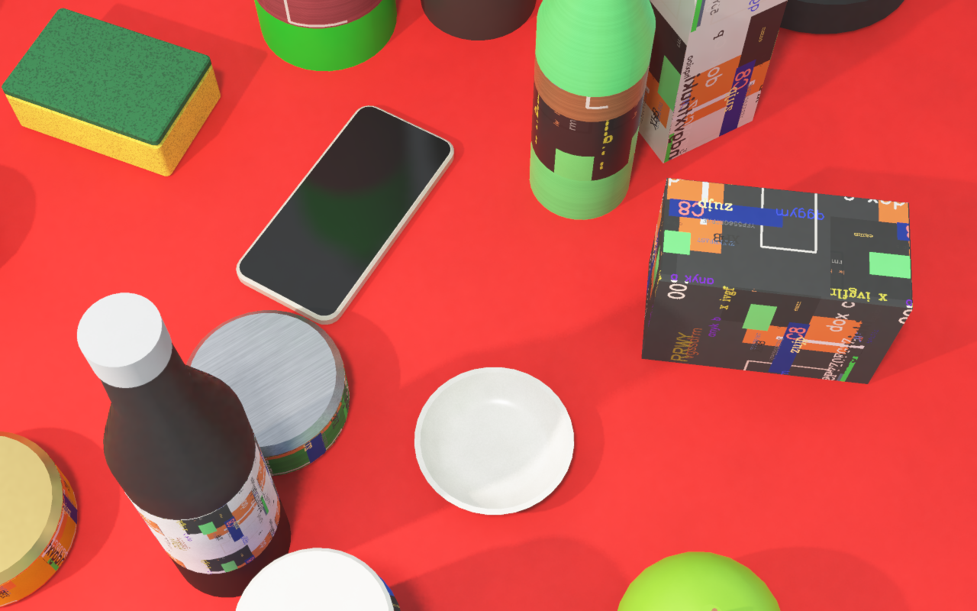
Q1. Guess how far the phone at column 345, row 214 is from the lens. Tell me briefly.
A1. I'd say 74.7 cm.

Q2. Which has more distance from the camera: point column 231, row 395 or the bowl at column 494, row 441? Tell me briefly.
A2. I think the bowl at column 494, row 441.

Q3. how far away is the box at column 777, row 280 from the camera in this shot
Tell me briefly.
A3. The camera is 63.5 cm from the box at column 777, row 280.

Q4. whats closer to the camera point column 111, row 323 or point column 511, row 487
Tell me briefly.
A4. It's point column 111, row 323.

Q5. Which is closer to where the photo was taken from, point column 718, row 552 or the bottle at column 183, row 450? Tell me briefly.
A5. The bottle at column 183, row 450 is the nearer one.

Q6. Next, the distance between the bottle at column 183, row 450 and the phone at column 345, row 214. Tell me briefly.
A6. Best guess: 26.5 cm.

